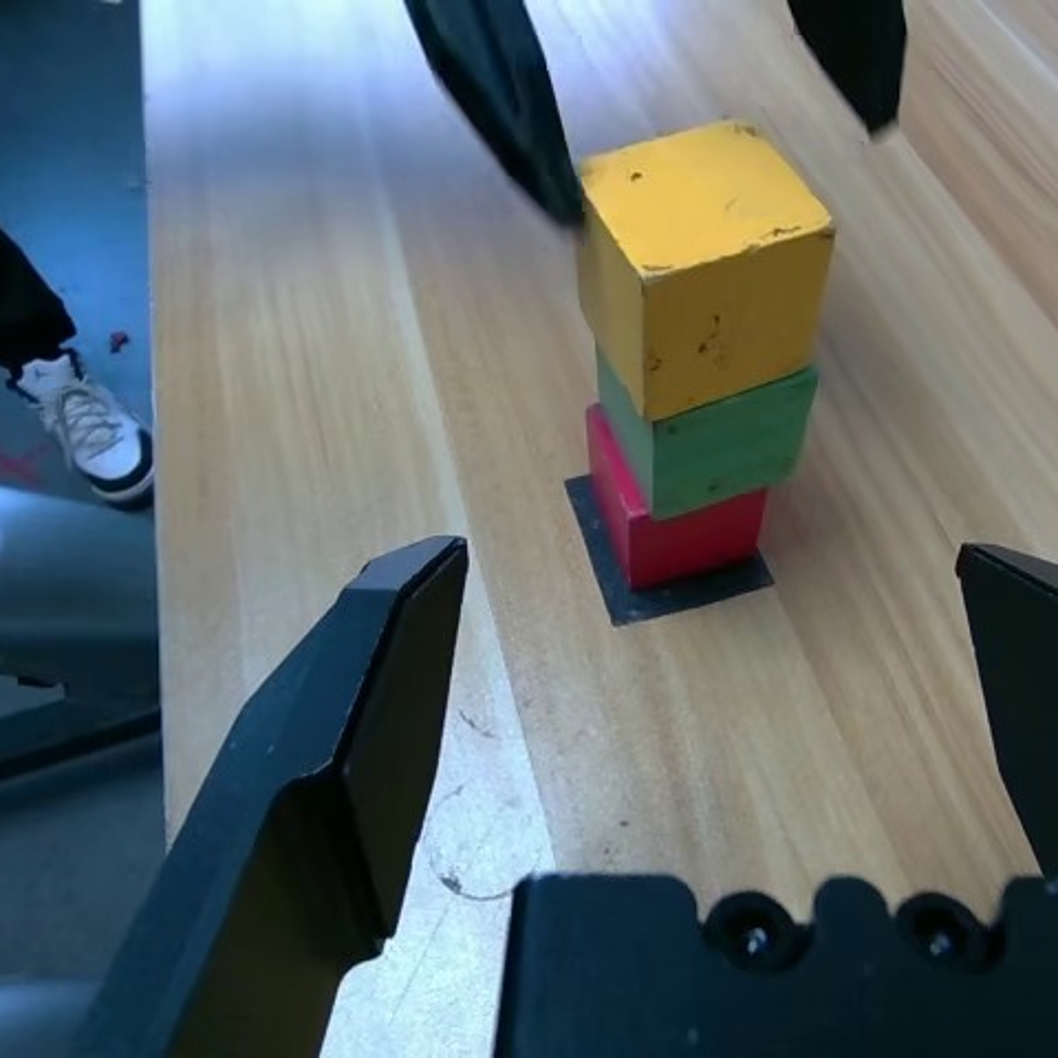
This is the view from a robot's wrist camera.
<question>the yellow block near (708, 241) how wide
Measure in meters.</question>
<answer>I'd say 0.055 meters.</answer>
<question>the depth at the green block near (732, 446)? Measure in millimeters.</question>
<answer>It's roughly 205 millimeters from the lens.</answer>
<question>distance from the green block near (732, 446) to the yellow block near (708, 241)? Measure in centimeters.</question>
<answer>Around 5.8 centimeters, point to point.</answer>
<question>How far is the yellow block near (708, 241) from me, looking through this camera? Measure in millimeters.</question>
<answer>Depth: 159 millimeters.</answer>
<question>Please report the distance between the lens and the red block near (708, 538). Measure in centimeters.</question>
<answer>Roughly 24.4 centimeters from the viewpoint.</answer>
